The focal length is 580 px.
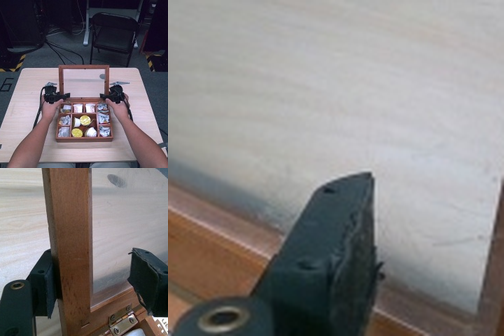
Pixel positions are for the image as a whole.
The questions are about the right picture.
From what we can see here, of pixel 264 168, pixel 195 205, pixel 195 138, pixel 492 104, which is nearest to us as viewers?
pixel 195 205

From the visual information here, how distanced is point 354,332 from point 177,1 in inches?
10.57

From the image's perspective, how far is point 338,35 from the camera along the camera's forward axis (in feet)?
0.85

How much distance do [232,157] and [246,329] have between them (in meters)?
0.17

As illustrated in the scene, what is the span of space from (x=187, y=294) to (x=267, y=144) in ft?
0.35

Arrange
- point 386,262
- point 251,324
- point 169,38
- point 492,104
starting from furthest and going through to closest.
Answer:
point 169,38 > point 492,104 > point 386,262 > point 251,324

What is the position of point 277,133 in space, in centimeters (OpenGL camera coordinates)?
(-2.2, 1.4, -23.7)

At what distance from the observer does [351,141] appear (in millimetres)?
222

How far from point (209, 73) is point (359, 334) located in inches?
8.25

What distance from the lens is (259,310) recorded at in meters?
0.07

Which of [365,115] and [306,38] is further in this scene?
[306,38]

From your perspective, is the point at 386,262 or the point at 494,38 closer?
the point at 386,262

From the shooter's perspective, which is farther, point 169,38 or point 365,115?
point 169,38

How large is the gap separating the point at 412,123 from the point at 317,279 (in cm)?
15.1

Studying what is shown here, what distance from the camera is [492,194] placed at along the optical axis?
0.19 metres

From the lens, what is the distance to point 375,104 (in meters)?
0.23

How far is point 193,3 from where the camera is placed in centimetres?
30.7

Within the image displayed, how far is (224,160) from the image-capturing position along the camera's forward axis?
23.9cm

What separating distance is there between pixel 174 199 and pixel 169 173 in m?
0.10

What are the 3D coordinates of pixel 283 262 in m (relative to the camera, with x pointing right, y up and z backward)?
(-0.006, -0.012, -0.074)

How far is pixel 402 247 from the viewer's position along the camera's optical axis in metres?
0.19

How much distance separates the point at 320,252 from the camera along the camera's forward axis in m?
0.08

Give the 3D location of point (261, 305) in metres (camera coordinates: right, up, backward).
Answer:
(-0.008, -0.017, -0.071)
